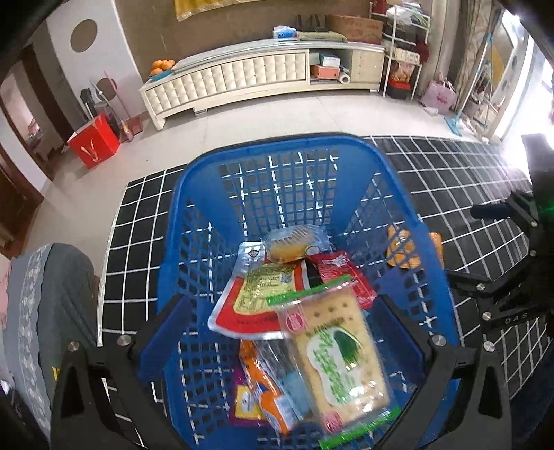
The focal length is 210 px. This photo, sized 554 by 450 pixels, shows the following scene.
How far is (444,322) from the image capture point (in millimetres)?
90

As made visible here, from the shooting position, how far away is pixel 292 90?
121.6cm

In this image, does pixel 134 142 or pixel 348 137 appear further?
pixel 134 142

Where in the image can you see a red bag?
(94, 145)

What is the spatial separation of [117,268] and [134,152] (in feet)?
4.375

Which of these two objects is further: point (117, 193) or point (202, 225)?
point (117, 193)

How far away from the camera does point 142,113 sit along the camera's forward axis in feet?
4.330

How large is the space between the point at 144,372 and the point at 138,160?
4.759 ft

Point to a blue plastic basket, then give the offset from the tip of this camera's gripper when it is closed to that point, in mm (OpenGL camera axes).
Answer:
(346,152), offset (58, 105, -42)

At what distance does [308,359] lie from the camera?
123 millimetres

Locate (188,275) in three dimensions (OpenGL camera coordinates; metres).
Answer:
(-0.066, -0.030, -0.138)

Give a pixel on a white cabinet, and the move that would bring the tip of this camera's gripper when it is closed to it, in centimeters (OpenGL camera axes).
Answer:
(242, 80), offset (-24.3, 100.8, -95.8)

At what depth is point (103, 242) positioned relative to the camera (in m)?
0.823

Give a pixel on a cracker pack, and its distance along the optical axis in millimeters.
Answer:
(339,353), 123 millimeters

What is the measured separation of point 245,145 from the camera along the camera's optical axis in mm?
166

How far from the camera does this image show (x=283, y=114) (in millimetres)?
1144

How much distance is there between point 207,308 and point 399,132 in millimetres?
1342

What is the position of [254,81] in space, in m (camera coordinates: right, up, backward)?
(-0.172, 0.977, -1.113)

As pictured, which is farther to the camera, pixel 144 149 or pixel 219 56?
pixel 144 149

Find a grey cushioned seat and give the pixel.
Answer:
(52, 312)

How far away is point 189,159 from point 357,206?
3.468 feet

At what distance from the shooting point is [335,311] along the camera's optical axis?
138mm
